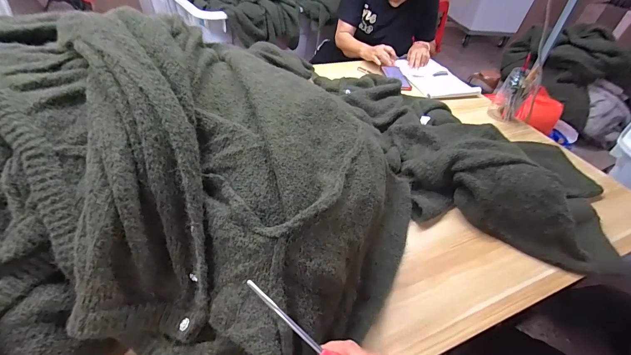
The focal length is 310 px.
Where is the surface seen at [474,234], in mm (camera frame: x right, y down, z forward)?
(328, 117, 644)

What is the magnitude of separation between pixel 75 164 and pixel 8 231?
0.103m

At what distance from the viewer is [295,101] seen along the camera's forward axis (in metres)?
0.501

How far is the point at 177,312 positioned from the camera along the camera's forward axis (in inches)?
15.69

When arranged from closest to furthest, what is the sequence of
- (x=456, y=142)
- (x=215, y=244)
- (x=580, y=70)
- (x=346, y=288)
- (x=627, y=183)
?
(x=215, y=244), (x=346, y=288), (x=456, y=142), (x=627, y=183), (x=580, y=70)

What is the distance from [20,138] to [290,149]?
12.89 inches

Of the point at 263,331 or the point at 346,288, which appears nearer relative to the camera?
the point at 263,331

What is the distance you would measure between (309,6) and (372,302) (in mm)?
1402

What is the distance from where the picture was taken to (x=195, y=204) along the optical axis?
39.4cm

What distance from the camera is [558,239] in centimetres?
58.5

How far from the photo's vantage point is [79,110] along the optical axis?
1.352 feet

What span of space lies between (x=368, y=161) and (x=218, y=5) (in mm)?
1208

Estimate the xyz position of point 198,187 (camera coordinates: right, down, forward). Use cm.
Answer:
(-15.0, 1.3, 40.2)

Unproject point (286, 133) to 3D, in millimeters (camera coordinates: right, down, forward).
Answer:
(-41, -63, 444)

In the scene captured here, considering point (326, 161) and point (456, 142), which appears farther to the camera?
point (456, 142)

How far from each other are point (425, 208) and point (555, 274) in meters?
0.258

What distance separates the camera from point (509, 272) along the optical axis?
57.9cm

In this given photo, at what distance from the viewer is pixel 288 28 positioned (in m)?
1.412

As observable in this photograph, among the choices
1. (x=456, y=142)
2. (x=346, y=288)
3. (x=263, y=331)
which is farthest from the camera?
(x=456, y=142)

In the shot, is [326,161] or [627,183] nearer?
[326,161]

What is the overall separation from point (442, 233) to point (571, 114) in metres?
0.931

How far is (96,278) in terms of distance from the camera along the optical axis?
0.352 meters

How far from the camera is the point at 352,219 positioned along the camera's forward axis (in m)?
0.454
